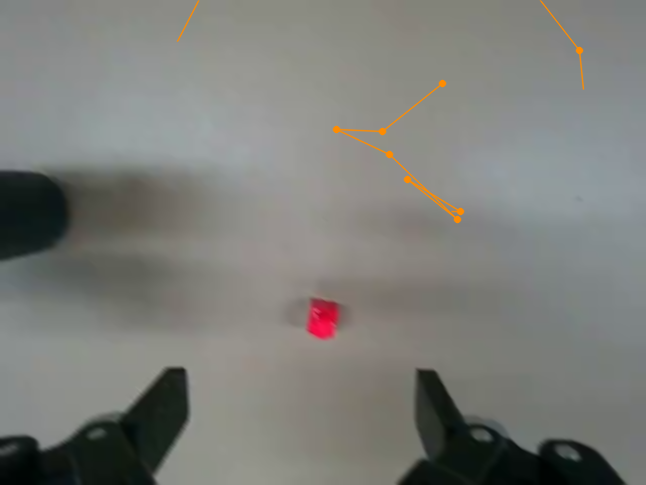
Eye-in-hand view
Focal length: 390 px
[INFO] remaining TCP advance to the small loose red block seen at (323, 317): 26.3 cm.
